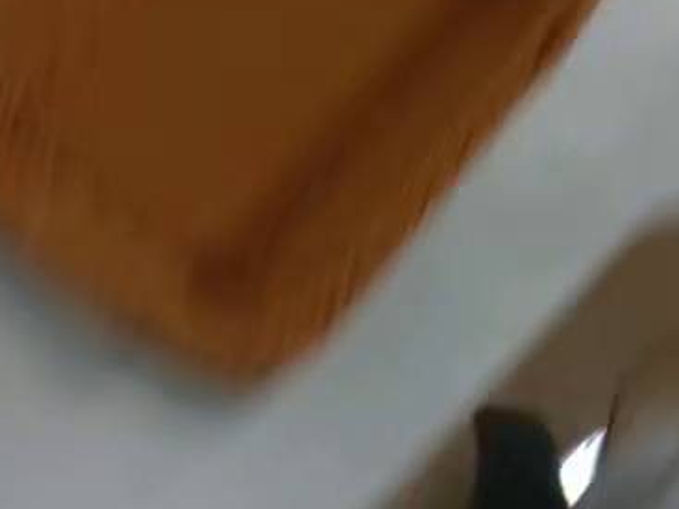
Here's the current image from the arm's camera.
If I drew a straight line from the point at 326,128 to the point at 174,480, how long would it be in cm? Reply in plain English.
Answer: My estimate is 17.9cm.
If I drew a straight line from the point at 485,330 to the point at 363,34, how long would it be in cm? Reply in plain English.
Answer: My estimate is 16.1cm.
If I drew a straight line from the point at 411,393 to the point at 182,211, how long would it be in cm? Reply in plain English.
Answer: My estimate is 13.9cm.
